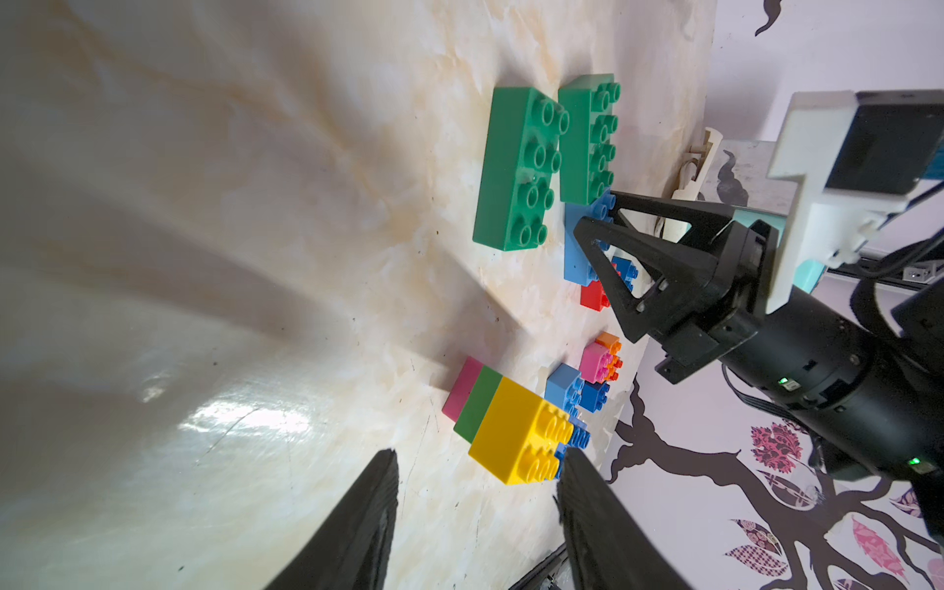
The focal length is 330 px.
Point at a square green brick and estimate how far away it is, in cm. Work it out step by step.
Position in the image: (486, 384)
Edge pixels: (462, 436), (494, 370)
Size in pixels = sqrt((494 - 462)**2 + (436 - 370)**2) = 73 px
True size ~ 3.0 cm
Depth = focal length * true size / size in pixels = 330 * 3.0 / 73 = 13.6 cm
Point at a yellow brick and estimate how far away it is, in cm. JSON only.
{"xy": [526, 425], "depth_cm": 12.2}
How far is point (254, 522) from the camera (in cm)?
10.6
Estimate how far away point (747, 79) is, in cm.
51.1
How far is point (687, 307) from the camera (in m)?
0.182
